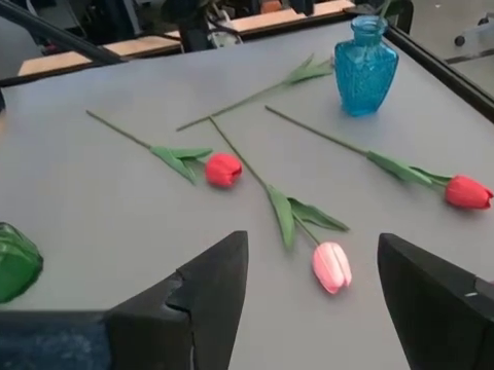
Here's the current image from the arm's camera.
1. In a copy of this image mirrored top-to-bottom, is the blue vase at pixel 366,58 to the right or left of the thin stem at pixel 284,116?
right
2. Using pixel coordinates with the origin at the top-left corner, does the thin stem at pixel 284,116 have a smaller x value than the blue vase at pixel 366,58?
yes
3. Facing the same way as the lens, would the small pink bud at pixel 331,270 be off to your left or right?
right
4. Which direction should the small pink bud at pixel 331,270 be pushed, toward the camera or away from the camera, so it ends up the same distance from the lens as the thin stem at pixel 284,116?
away from the camera
5. Moving at the same steady speed straight from the camera, which could the gripper reach last, the small pink bud at pixel 331,270 or the thin stem at pixel 284,116?
the thin stem
